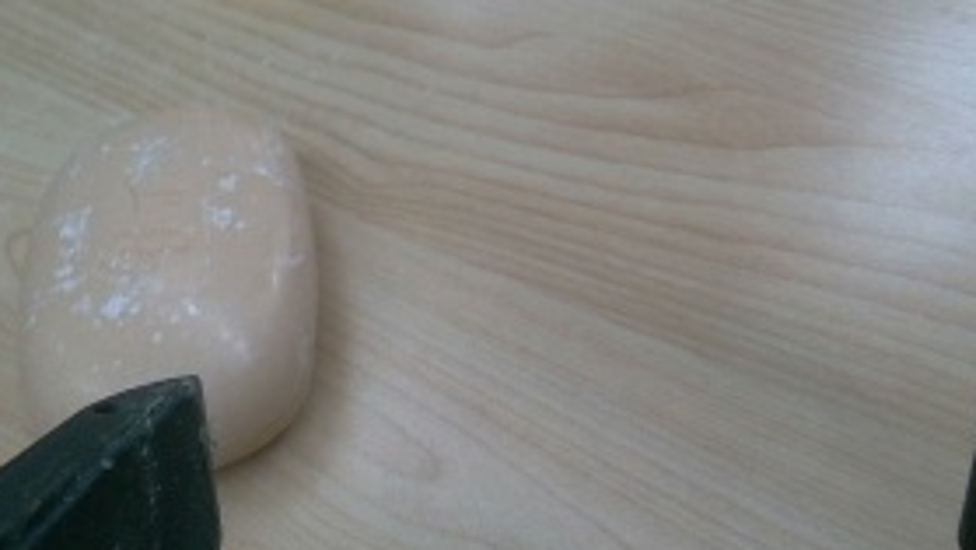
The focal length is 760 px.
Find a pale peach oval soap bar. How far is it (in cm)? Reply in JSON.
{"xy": [169, 264], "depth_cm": 14.0}
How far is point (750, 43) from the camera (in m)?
0.216
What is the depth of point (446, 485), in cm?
14.5
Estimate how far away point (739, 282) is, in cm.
16.9
